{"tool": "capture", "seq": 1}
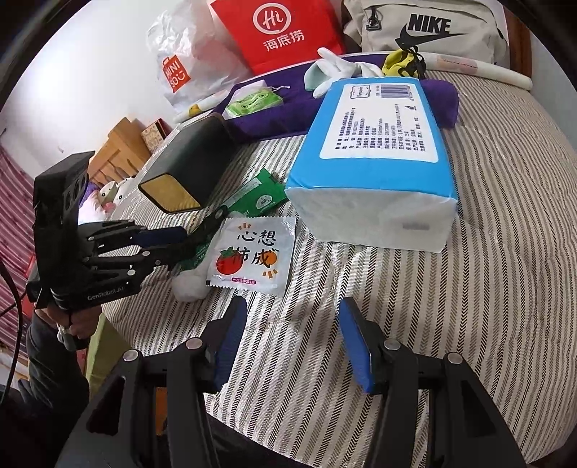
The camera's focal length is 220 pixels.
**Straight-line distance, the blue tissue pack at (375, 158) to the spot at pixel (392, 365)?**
Best guess: 93 millimeters.

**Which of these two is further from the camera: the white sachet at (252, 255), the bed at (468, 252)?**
My answer is the white sachet.

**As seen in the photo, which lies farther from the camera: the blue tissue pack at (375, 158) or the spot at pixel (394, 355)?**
The blue tissue pack at (375, 158) is further.

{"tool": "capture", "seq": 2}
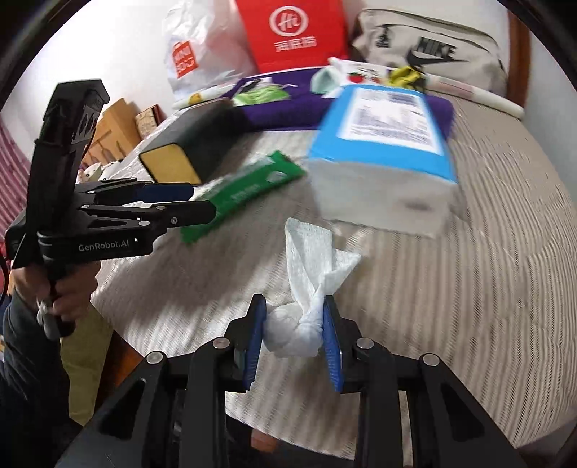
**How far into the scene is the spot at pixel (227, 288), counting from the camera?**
Roughly 153 millimeters from the viewpoint.

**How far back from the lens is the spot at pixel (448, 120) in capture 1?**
About 162 millimeters from the camera.

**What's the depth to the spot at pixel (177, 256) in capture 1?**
It's 186 millimeters away.

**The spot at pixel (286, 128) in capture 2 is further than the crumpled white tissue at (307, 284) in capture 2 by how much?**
139 millimeters more distance.

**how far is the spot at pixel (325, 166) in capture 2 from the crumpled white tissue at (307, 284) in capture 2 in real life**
Roughly 69 millimeters in a straight line.

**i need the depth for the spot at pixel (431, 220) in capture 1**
Estimated at 97 millimeters.

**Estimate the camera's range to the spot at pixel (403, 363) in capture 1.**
Around 63 millimeters.

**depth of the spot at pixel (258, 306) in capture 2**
The depth is 106 millimeters.

